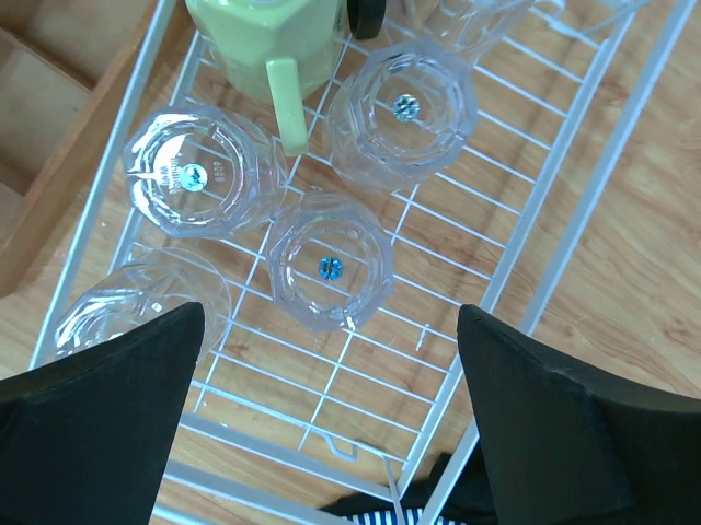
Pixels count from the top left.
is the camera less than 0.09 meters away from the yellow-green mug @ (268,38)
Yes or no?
No
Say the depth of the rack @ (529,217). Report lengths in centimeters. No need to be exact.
31 centimeters
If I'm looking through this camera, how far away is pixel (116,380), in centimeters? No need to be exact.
9 centimeters
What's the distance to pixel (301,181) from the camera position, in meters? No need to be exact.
0.34 meters
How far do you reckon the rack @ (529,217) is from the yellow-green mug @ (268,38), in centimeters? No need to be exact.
22 centimeters
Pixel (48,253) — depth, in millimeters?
331 millimeters
